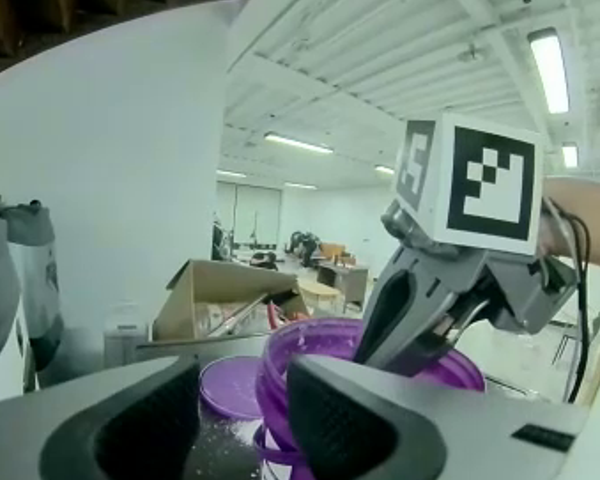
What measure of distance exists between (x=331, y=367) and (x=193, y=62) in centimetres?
169.4

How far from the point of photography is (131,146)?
3.715 ft

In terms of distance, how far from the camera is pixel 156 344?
0.46 m

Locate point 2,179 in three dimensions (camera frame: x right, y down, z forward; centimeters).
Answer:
(-130.8, -25.8, 72.5)

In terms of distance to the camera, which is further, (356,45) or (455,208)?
(356,45)

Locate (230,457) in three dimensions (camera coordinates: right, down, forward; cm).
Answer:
(-6.5, 24.4, 24.7)

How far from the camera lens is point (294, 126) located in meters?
3.90

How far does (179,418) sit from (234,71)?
8.841ft

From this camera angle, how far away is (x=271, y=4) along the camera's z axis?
4.086 feet

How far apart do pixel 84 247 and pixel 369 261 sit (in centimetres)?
600.4

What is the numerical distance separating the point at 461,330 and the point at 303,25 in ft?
7.58

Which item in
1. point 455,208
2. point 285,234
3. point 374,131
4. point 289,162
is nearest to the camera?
point 455,208

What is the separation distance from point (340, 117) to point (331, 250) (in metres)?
3.18

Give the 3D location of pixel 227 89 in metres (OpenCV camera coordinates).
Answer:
(-0.787, -1.756, 2.748)

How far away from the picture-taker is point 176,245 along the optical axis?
1.41 metres

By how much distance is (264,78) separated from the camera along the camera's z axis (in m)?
2.31

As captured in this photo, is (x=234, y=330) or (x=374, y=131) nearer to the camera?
(x=234, y=330)

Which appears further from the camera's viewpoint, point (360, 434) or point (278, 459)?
point (278, 459)

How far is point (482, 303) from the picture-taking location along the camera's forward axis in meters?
0.16

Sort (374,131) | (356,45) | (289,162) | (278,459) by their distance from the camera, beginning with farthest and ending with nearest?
(289,162) > (374,131) > (356,45) > (278,459)

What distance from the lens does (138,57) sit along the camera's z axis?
1.04m

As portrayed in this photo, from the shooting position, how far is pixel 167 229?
135.5cm

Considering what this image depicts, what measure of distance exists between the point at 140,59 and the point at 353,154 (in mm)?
4494
